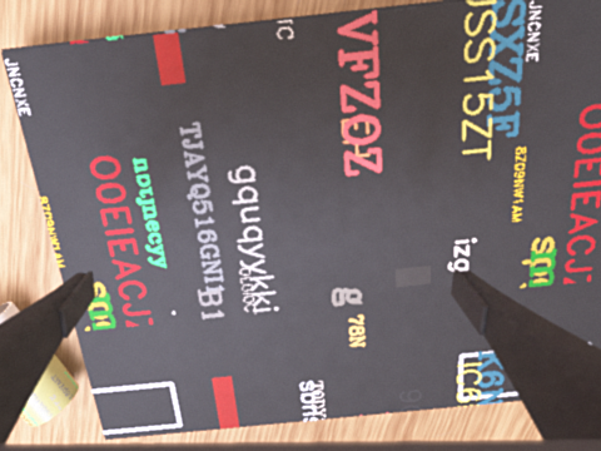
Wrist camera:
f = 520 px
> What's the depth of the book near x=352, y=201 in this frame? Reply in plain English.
The range from the camera to the book near x=352, y=201 is 20.0cm.
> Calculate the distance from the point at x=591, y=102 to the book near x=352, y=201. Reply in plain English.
A straight line from the point at x=591, y=102 to the book near x=352, y=201 would be 9.3cm long.
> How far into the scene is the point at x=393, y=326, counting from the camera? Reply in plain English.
From the viewpoint of this photo, the point at x=393, y=326 is 22.0cm away.
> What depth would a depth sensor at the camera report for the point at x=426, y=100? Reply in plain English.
Relative to the camera, the point at x=426, y=100 sits at a depth of 18.9cm.
